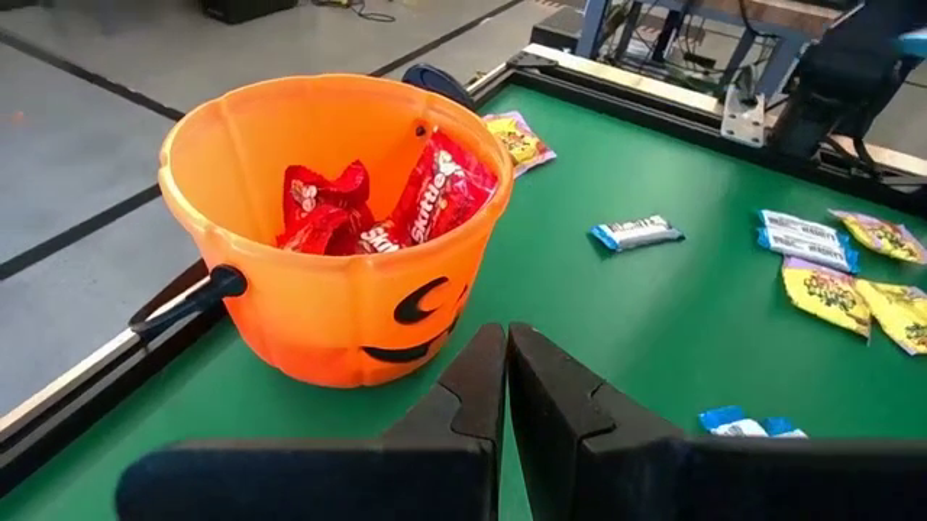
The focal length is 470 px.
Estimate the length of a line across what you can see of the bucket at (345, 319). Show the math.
Actual size ≈ 18.8 cm
Edges: (279, 368), (363, 77)
Size in pixels = √((363 − 279)² + (368 − 77)²) = 303 px
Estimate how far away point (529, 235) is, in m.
0.423
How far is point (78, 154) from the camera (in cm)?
183.4
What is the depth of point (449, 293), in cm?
24.0
